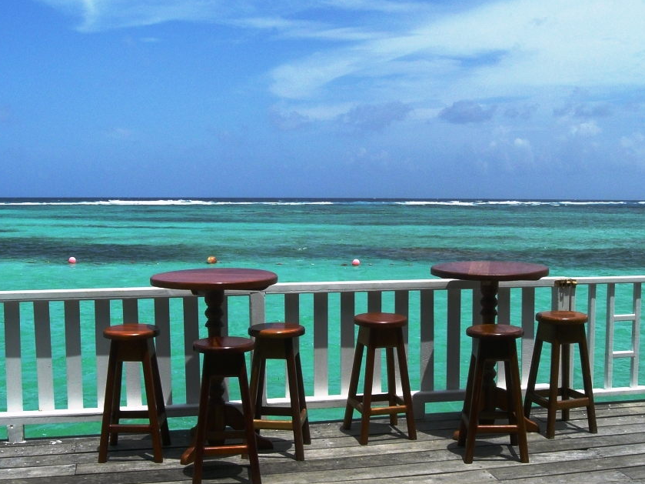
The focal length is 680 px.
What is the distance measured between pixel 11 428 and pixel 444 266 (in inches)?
105

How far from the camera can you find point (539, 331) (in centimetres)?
401

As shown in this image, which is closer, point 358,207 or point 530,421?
point 530,421

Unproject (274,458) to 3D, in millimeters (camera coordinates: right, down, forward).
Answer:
(-254, 1156, 3633)

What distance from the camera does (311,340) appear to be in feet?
33.9

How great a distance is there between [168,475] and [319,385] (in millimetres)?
1174

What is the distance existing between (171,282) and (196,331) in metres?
0.77

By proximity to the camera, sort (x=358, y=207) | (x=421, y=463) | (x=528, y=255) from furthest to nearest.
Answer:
(x=358, y=207)
(x=528, y=255)
(x=421, y=463)

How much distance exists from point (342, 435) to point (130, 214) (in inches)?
2147

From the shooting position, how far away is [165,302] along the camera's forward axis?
13.5 ft

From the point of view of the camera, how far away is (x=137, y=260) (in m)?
24.5

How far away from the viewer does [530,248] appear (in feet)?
98.0

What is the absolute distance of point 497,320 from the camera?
17.1ft

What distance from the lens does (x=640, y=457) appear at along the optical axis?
360cm

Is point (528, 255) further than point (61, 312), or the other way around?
point (528, 255)

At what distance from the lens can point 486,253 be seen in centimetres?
2722

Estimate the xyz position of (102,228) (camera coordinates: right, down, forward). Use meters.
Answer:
(-12.65, -0.75, 39.53)

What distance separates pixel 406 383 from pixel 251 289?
105 centimetres

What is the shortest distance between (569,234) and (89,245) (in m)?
25.1

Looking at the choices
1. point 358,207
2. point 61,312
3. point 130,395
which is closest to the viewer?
point 130,395

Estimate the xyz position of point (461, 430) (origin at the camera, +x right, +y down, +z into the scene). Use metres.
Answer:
(0.79, 1.07, 3.82)

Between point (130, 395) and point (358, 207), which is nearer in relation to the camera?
point (130, 395)

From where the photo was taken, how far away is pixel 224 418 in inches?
147
